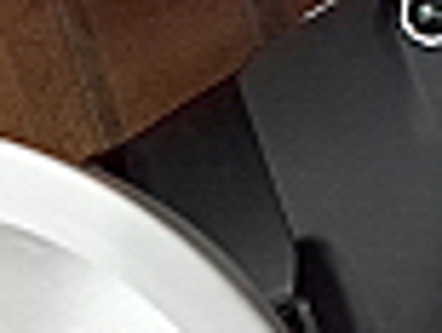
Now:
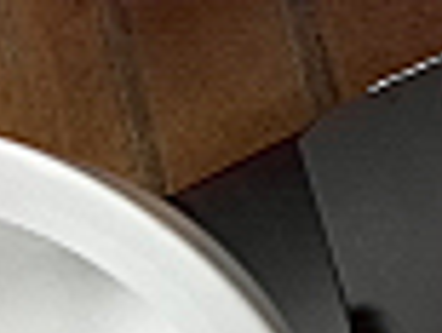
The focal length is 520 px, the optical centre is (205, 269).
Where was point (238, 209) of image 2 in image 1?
[186, 154]
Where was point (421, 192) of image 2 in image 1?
[358, 121]
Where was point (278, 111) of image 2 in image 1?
[226, 51]
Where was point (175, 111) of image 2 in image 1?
[122, 59]
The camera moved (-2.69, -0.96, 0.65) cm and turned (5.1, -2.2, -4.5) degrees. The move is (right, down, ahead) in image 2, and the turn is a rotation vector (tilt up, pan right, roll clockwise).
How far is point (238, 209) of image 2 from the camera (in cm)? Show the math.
In image 1: (186, 154)
Lens distortion: small
Corrected for the turn = (186, 154) rotated by (-5.1, 2.2, 4.5) degrees = (213, 201)
Shift in x = 213 − 238 = -25 px
Pixels from centre = 213 − 205 = 8 px
Depth = (focal length × move right − pixels from centre × move ahead) ÷ shift = (520 × (-2.69) − 8 × 0.65) ÷ (-25) = (-1398.8 − 5.2) ÷ (-25) = -1404 ÷ (-25) = 56.2 cm
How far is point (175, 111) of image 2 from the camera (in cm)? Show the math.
In image 1: (122, 59)
Lens distortion: small
Corrected for the turn = (122, 59) rotated by (-5.1, 2.2, 4.5) degrees = (159, 107)
Shift in x = 159 − 175 = -16 px
Pixels from centre = 159 − 205 = -46 px
Depth = (focal length × move right − pixels from centre × move ahead) ÷ shift = (520 × (-2.69) − (-46) × 0.65) ÷ (-16) = (-1398.8 − (-29.9)) ÷ (-16) = -1368.9 ÷ (-16) = 85.6 cm
